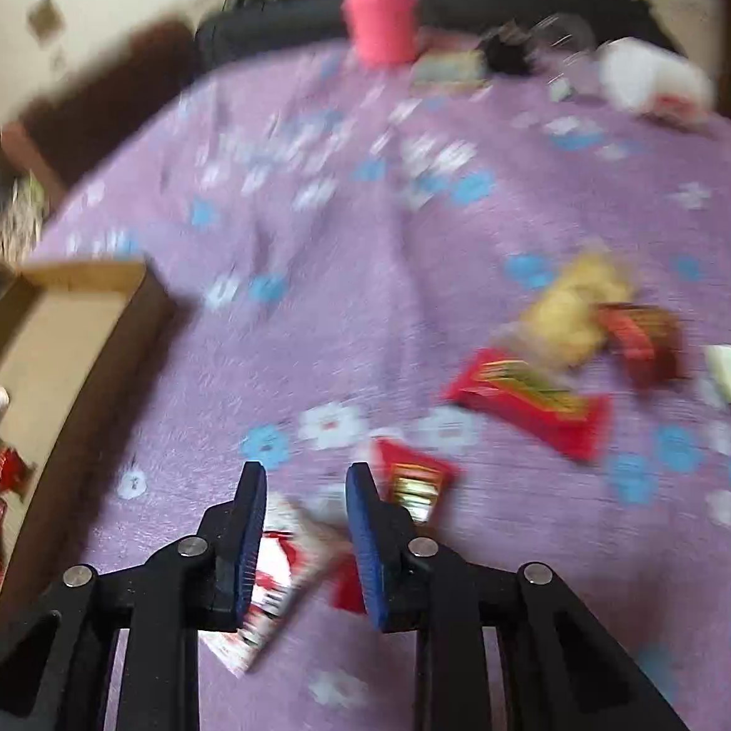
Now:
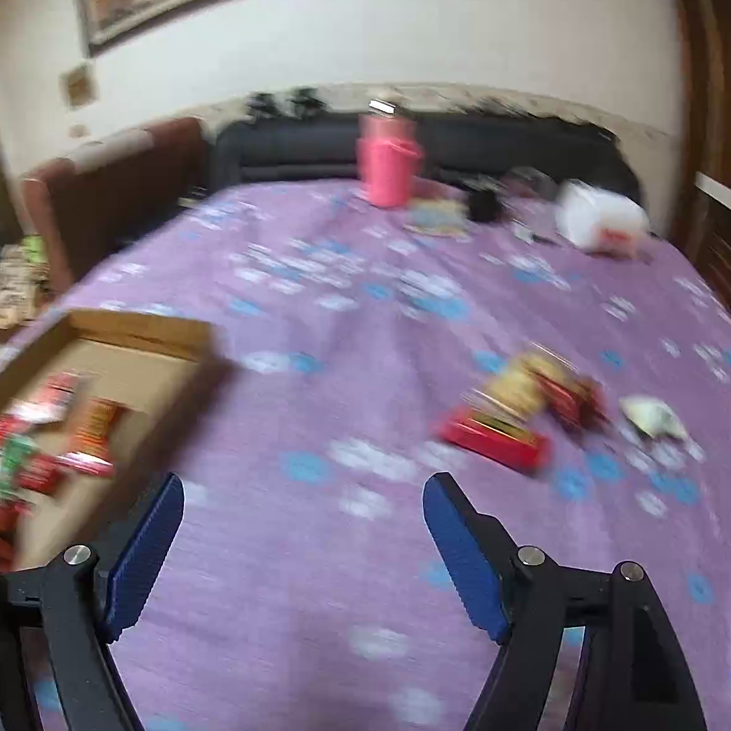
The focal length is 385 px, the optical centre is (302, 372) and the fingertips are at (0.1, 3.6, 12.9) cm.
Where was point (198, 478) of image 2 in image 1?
[139, 464]
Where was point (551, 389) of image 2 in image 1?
[614, 320]
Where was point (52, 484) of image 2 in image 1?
[18, 480]
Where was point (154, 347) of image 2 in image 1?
[101, 293]
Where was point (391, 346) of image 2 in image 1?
[385, 251]
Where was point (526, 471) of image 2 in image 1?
[569, 456]
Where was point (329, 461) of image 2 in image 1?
[295, 440]
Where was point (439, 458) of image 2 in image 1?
[453, 434]
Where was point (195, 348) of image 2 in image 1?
[129, 292]
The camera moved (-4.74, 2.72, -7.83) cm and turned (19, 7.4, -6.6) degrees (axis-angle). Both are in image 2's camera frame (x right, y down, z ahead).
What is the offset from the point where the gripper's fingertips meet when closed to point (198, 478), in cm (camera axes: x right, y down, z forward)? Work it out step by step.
In image 1: (139, 464)
Lens distortion: large, but it mostly cancels out here
With the camera's turn undone = (139, 464) rotated by (-19, -7.4, 6.6) degrees = (25, 601)
Disparity in x = 25 - 198 = -173 px
Pixels from centre = 25 - 302 = -277 px
Depth = (focal length × move right - pixels from centre × move ahead) / disparity = (385 × (-4.74) - (-277) × (-7.83)) / (-173) = (-1824.9 - 2168.91) / (-173) = -3993.81 / (-173) = 23.1 cm
Right of the camera ≈ -6.6 cm
Down from the camera ≈ 6.7 cm
From the fingertips = (right, down, depth) - fingertips = (-6.6, 6.7, 23.1) - (0.1, 3.6, 12.9) = (-6.7, 3.1, 10.2) cm
Would closing now pinch that exact spot? no
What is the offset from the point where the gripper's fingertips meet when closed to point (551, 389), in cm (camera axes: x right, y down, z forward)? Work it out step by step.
In image 1: (614, 320)
Lens distortion: large, but it mostly cancels out here
With the camera's turn undone = (614, 320) rotated by (-19, -7.4, 6.6) degrees = (542, 479)
Disparity in y = 479 - 389 = 90 px
Pixels from centre = 479 - 372 = 107 px
Depth = (focal length × move down - pixels from centre × move ahead) / disparity = (385 × 2.72 - 107 × (-7.83)) / 90 = (1047.2 - (-837.81)) / 90 = 1885.01 / 90 = 20.9 cm
Right of the camera ≈ 15.9 cm
Down from the camera ≈ 1.1 cm
From the fingertips = (right, down, depth) - fingertips = (15.9, 1.1, 20.9) - (0.1, 3.6, 12.9) = (15.8, -2.5, 8.0) cm
Would closing now pinch that exact spot? no
